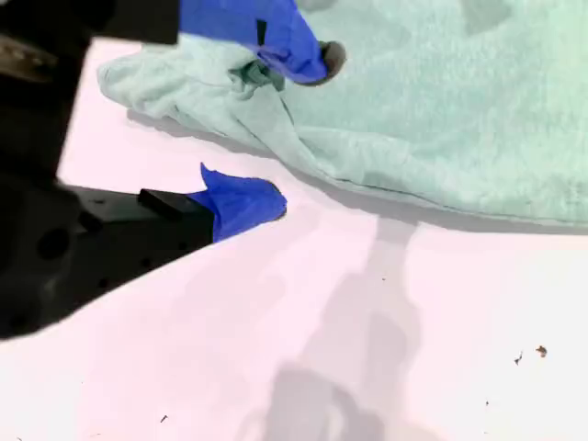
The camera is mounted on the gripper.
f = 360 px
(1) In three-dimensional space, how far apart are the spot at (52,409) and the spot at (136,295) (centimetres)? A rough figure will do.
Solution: About 10 centimetres
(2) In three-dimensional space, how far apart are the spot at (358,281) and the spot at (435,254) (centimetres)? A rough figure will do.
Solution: About 3 centimetres
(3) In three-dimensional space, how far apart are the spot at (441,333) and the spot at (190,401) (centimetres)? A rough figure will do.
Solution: About 13 centimetres
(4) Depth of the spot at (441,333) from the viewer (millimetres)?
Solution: About 125 millimetres
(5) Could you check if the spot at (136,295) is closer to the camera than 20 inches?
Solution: Yep
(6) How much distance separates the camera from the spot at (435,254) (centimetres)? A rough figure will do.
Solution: About 13 centimetres
